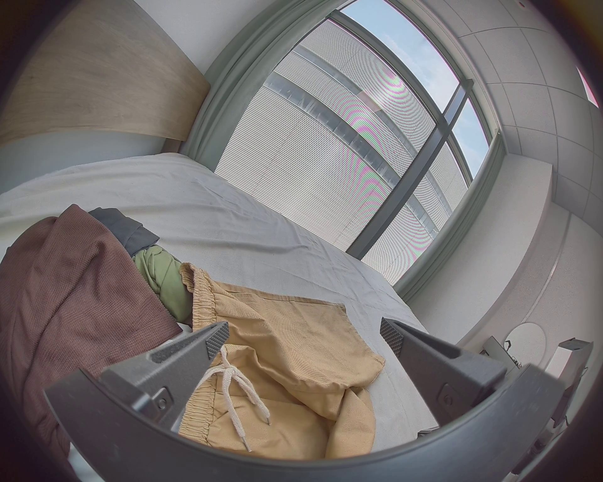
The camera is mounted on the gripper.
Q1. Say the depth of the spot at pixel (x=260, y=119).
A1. It's about 84.7 centimetres away.

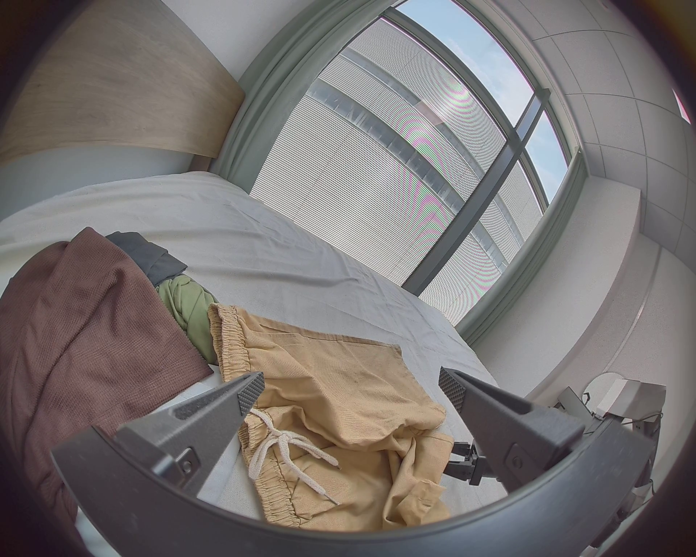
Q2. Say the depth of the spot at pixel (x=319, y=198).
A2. It's about 102.9 centimetres away.

